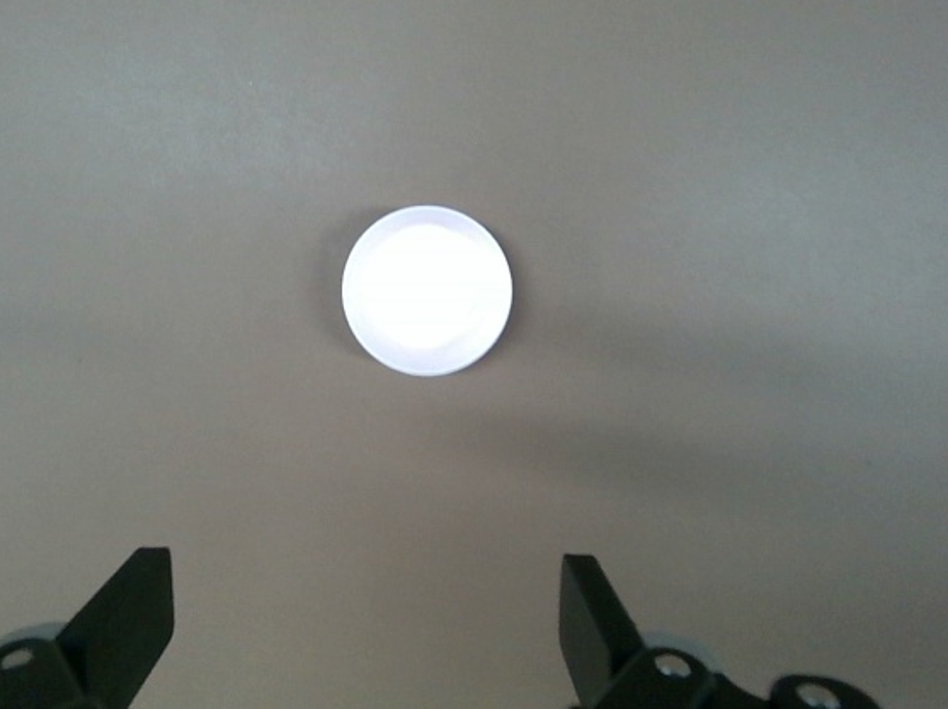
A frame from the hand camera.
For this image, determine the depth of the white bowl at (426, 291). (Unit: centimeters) 50.5
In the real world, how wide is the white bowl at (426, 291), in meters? 0.125
